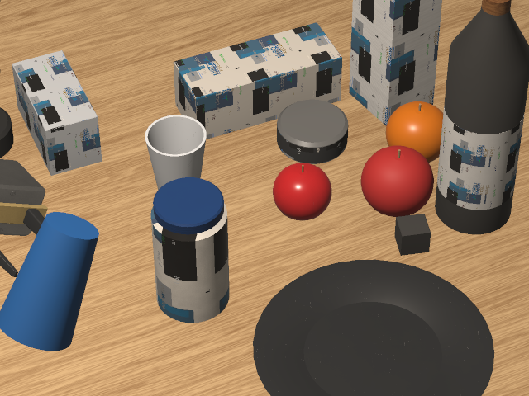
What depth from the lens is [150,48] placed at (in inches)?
86.80

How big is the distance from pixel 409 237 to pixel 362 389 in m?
0.208

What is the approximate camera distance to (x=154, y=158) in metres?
1.963

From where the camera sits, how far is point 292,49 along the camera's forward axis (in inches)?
82.30

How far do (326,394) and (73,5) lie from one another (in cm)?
73.3

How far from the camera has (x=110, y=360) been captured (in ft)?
6.015

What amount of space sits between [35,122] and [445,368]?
0.577m

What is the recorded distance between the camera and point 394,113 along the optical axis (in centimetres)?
202.6

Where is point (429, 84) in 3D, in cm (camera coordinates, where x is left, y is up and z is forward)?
(-20.1, 13.8, 209.4)

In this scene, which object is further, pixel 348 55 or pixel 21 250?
pixel 348 55

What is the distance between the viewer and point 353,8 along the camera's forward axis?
2045 mm

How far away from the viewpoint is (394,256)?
1941 mm

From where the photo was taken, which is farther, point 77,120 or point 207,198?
point 77,120

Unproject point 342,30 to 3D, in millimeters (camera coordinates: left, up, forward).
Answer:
(-101, 217, 2229)

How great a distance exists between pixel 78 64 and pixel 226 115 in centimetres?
23.4

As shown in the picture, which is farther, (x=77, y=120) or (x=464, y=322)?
(x=77, y=120)

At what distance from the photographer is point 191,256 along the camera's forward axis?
1790mm

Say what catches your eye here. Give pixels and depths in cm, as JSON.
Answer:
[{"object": "block", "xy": [412, 234], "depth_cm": 192.0}, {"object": "box", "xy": [57, 112], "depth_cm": 200.7}]
